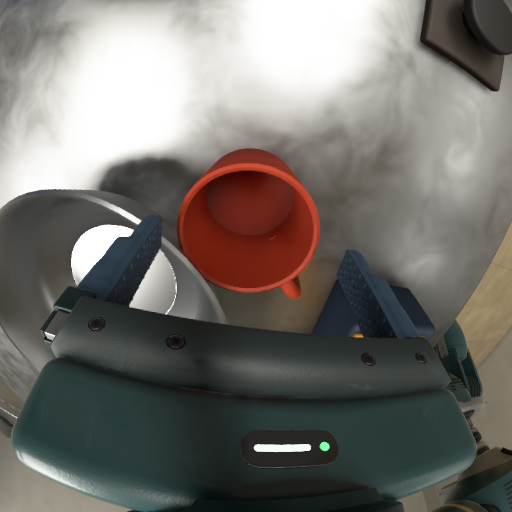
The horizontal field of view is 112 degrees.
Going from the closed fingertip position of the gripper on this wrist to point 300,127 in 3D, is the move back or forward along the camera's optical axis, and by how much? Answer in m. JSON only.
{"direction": "forward", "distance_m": 0.050}

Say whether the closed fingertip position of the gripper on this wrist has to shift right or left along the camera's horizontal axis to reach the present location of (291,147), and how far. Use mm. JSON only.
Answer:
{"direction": "right", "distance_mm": 31}

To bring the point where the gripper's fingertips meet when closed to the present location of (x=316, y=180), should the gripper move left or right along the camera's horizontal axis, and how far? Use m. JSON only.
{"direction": "right", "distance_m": 0.056}

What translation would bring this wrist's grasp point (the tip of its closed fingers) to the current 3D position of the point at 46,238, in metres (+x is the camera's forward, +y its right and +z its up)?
(0.063, -0.222, 0.013)

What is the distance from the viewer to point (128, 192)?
230 mm

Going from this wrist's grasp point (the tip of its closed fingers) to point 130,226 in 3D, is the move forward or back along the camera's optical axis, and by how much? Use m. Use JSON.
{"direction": "forward", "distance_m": 0.085}

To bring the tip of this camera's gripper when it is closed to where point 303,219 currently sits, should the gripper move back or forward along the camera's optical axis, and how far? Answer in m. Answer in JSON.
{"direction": "forward", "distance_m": 0.037}

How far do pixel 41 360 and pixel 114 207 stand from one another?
0.798ft

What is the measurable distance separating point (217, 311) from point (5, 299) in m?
0.241

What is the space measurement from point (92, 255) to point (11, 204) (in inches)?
5.16

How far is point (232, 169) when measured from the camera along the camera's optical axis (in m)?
0.139

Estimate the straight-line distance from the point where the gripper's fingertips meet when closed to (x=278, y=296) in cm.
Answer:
15.4

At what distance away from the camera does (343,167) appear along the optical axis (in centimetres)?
22.0

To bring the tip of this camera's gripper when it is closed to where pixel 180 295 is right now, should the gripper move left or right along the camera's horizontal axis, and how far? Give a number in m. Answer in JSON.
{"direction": "left", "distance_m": 0.082}

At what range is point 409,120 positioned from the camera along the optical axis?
193mm

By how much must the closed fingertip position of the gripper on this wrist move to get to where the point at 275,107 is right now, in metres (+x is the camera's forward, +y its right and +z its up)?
(0.041, 0.017, 0.119)

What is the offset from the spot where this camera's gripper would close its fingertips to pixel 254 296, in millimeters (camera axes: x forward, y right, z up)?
(143, -1, -51)

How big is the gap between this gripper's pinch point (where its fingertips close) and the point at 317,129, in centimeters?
12.7

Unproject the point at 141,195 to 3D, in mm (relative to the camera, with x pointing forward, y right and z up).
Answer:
(232, -111, 58)

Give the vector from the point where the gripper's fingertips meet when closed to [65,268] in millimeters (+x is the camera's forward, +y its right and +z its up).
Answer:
(99, -224, -20)
